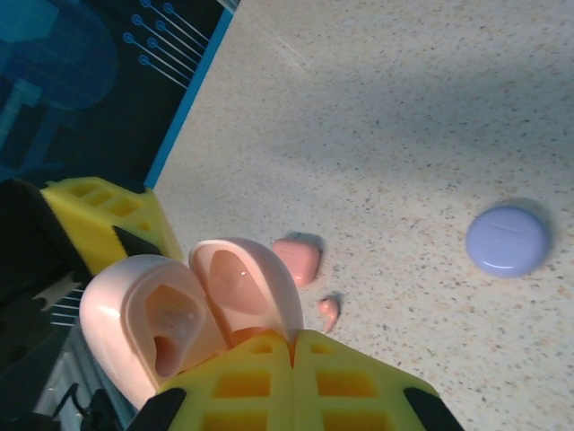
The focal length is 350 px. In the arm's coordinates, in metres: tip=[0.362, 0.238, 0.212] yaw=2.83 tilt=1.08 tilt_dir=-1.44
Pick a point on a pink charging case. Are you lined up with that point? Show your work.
Pink charging case: at (193, 314)
Spot straight below the gripper: (293, 349)
Error right in the picture ≈ -0.008 m
Error up in the picture ≈ 0.006 m
Picture right, in the arm's axes = (cos(yaw), sin(yaw)) = (cos(2.83), sin(2.83)) = (-0.952, 0.307)
Picture up, in the arm's axes = (-sin(yaw), cos(yaw)) = (-0.307, -0.952)
Move = error right × picture right + error up × picture up = -0.008 × (-0.952, 0.307) + 0.006 × (-0.307, -0.952) = (0.006, -0.008) m
Target = tip + move = (0.362, 0.238) + (0.006, -0.008) = (0.368, 0.230) m
Length of the move = √(0.006² + (-0.008)²) = 0.010 m
Lined up (within 0.02 m)? 0.010 < 0.02, so yes
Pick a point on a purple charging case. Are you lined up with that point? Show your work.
Purple charging case: at (508, 240)
Spot straight below the gripper: (293, 349)
Error right in the picture ≈ 0.039 m
Error up in the picture ≈ 0.080 m
Picture right, in the arm's axes = (cos(yaw), sin(yaw)) = (cos(2.83), sin(2.83)) = (-0.952, 0.307)
Picture up, in the arm's axes = (-sin(yaw), cos(yaw)) = (-0.307, -0.952)
Move = error right × picture right + error up × picture up = 0.039 × (-0.952, 0.307) + 0.080 × (-0.307, -0.952) = (-0.062, -0.064) m
Target = tip + move = (0.362, 0.238) + (-0.062, -0.064) = (0.300, 0.174) m
Length of the move = √((-0.062)² + (-0.064)²) = 0.089 m
Lined up (within 0.02 m)? 0.089 ≥ 0.02, so no
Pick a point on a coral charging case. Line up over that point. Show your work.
Coral charging case: at (299, 258)
Spot straight below the gripper: (293, 349)
Error right in the picture ≈ -0.136 m
Error up in the picture ≈ 0.110 m
Picture right, in the arm's axes = (cos(yaw), sin(yaw)) = (cos(2.83), sin(2.83)) = (-0.952, 0.307)
Picture up, in the arm's axes = (-sin(yaw), cos(yaw)) = (-0.307, -0.952)
Move = error right × picture right + error up × picture up = -0.136 × (-0.952, 0.307) + 0.110 × (-0.307, -0.952) = (0.096, -0.146) m
Target = tip + move = (0.362, 0.238) + (0.096, -0.146) = (0.458, 0.092) m
Length of the move = √(0.096² + (-0.146)²) = 0.175 m
Already lined up (within 0.02 m)? 0.175 ≥ 0.02, so no
